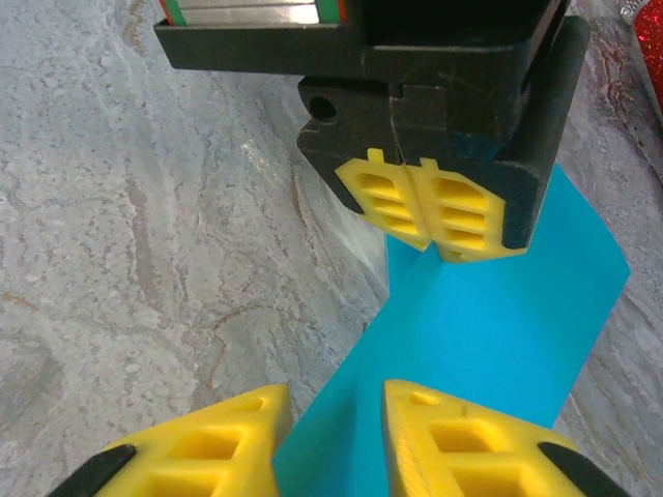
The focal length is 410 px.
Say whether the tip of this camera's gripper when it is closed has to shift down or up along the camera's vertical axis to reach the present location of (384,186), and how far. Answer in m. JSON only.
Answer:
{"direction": "up", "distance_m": 0.050}

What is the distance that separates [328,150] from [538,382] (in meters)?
0.127

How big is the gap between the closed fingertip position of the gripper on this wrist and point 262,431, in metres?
0.028

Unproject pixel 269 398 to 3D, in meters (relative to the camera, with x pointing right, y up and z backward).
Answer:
(-0.013, -0.030, -0.082)

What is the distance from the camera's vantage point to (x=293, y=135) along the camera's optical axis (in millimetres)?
170

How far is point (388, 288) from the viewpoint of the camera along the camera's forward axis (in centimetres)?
15.7

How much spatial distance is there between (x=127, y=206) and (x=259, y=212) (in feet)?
0.145

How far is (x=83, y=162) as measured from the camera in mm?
134

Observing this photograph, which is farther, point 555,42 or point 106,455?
point 555,42

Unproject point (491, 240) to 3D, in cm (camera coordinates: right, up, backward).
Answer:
(3.8, 0.2, -9.8)

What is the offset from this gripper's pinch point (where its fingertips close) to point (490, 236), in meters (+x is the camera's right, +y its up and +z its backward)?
(0.036, 0.038, -0.002)

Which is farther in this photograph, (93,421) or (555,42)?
(93,421)

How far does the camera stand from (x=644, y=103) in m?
0.301

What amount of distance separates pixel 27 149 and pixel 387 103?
0.124 metres

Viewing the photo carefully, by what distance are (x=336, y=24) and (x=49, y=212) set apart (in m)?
0.111

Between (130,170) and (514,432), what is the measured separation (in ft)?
0.448

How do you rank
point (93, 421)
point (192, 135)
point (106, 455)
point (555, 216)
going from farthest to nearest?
1. point (555, 216)
2. point (192, 135)
3. point (93, 421)
4. point (106, 455)

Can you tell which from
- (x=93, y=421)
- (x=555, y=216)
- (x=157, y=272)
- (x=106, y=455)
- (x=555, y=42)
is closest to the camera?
(x=106, y=455)

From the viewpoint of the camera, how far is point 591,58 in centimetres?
29.9

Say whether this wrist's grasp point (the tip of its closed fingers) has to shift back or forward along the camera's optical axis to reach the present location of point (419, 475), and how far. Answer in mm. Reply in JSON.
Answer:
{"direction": "back", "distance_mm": 34}

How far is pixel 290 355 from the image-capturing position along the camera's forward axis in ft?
0.437

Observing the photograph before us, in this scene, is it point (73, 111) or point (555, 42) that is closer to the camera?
point (555, 42)

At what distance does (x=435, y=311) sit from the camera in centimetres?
12.6

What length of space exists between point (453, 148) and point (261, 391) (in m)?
0.061

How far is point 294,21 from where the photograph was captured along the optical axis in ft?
0.210

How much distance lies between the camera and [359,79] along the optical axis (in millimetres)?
72

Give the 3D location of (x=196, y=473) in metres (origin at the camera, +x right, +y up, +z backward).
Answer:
(-0.020, -0.033, -0.058)
